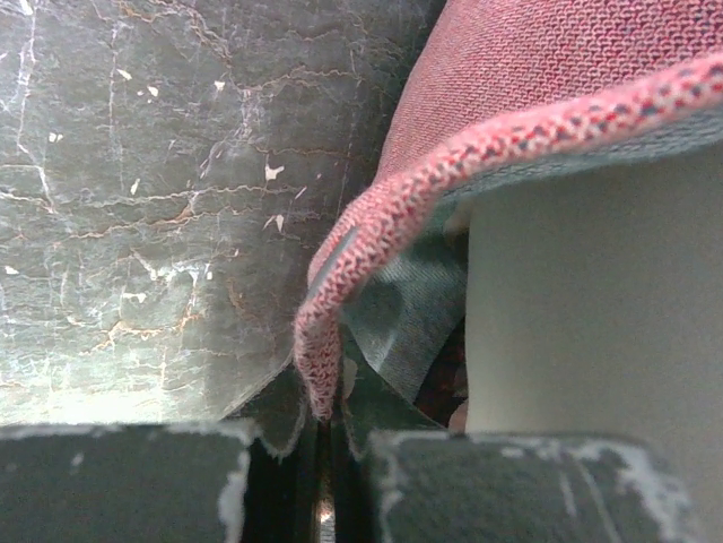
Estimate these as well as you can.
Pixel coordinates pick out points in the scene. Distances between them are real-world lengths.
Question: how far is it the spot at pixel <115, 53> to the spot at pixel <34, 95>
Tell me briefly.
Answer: Just about 2.7 centimetres.

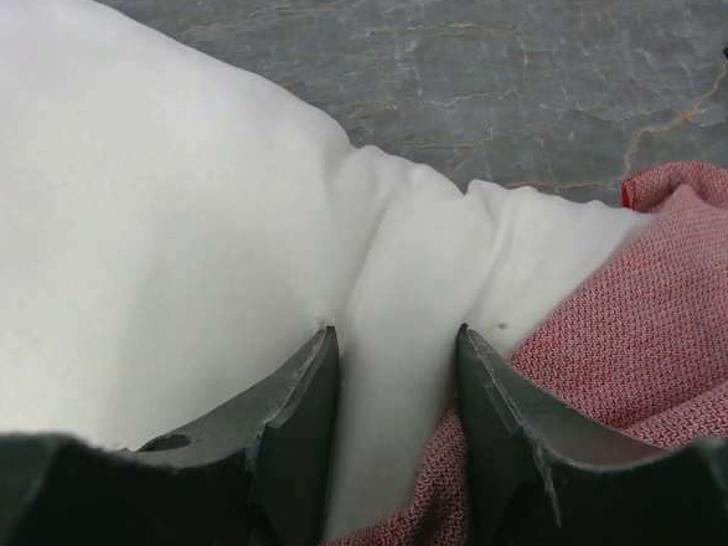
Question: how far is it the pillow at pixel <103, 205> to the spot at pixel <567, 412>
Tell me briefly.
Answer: Just about 14.6 centimetres.

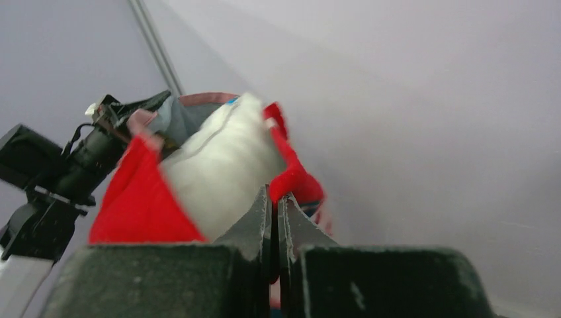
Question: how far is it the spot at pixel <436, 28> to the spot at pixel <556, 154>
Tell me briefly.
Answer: Just about 26.1 centimetres.

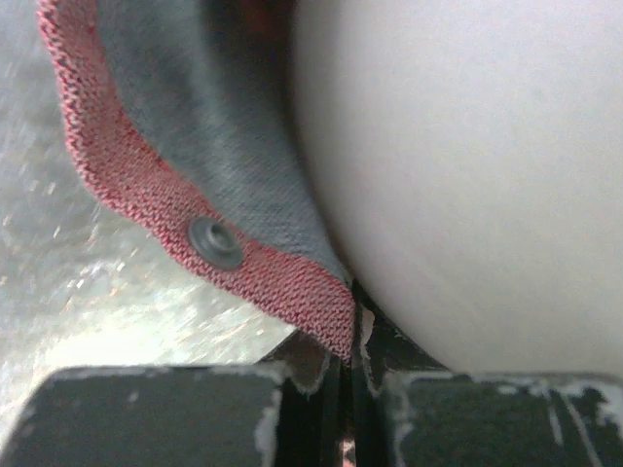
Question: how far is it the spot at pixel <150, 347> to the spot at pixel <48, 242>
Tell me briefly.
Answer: Just about 12.3 centimetres.

